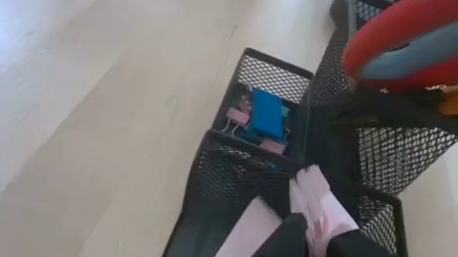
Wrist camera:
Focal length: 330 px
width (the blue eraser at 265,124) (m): 0.020
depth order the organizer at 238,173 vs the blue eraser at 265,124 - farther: blue eraser
